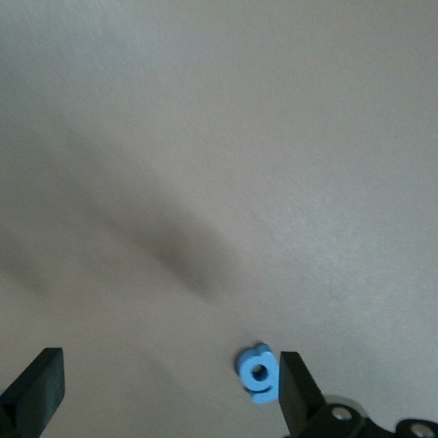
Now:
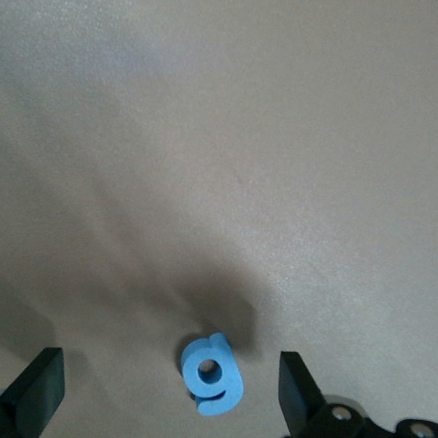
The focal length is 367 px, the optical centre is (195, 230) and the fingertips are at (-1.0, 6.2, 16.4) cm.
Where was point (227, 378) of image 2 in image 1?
[271, 376]
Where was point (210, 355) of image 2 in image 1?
[259, 361]
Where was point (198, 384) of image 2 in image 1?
[251, 382]
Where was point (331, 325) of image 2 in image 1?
[344, 327]
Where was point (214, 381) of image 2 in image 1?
[263, 379]
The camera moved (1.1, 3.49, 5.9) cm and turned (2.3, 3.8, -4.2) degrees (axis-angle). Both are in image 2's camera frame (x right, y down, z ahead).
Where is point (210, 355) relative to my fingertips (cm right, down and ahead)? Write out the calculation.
In image 1: (259, 361)
Lens distortion: small
Without the rotation = (259, 361) rotated by (-2.3, -3.8, 4.2) degrees = (225, 380)
Shift in y = 380 − 355 = 25 px
Pixels from centre = 380 − 230 = 150 px
Depth = (focal length × move down − pixels from centre × move ahead) / shift = (367 × 3.49 − 150 × 5.9) / 25 = (1280.83 − 885) / 25 = 395.83 / 25 = 15.8 cm
Right of the camera = (x − centre x) × depth / focal length = (210 − 195) × 15.8 / 367 = 0.6 cm
Down from the camera = (y − centre y) × depth / focal length = (355 − 230) × 15.8 / 367 = 5.4 cm
From the fingertips = (right, down, depth) − fingertips = (0.6, 5.4, 15.8) − (-1.0, 6.2, 16.4) = (1.6, -0.8, -0.6) cm
Between the fingers? yes
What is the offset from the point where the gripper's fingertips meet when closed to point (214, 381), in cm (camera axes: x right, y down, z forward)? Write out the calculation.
In image 1: (263, 379)
Lens distortion: small
Without the rotation = (263, 379) rotated by (-2.3, -3.8, 4.2) degrees = (227, 399)
Shift in y = 399 − 381 = 18 px
Pixels from centre = 399 − 230 = 169 px
Depth = (focal length × move down − pixels from centre × move ahead) / shift = (367 × 3.49 − 169 × 5.9) / 18 = (1280.83 − 997.1) / 18 = 283.73 / 18 = 15.8 cm
Right of the camera = (x − centre x) × depth / focal length = (214 − 195) × 15.8 / 367 = 0.8 cm
Down from the camera = (y − centre y) × depth / focal length = (381 − 230) × 15.8 / 367 = 6.5 cm
From the fingertips = (right, down, depth) − fingertips = (0.8, 6.5, 15.8) − (-1.0, 6.2, 16.4) = (1.8, 0.3, -0.6) cm
Between the fingers? yes
